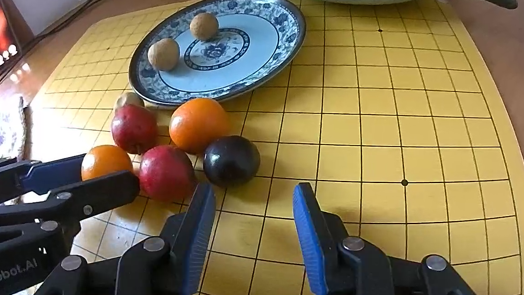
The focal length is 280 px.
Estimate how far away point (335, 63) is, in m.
0.196
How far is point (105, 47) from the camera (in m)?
0.293
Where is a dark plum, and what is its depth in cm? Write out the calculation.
Location: (231, 160)
Opposite edges: (203, 166), (259, 156)
Size in the image = √((259 - 203)² + (166 - 156)²) = 57 px
True size ≈ 2.9 cm
Depth = focal length · true size / size in the image = 280 · 2.9 / 57 = 14.2 cm
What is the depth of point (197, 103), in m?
0.154
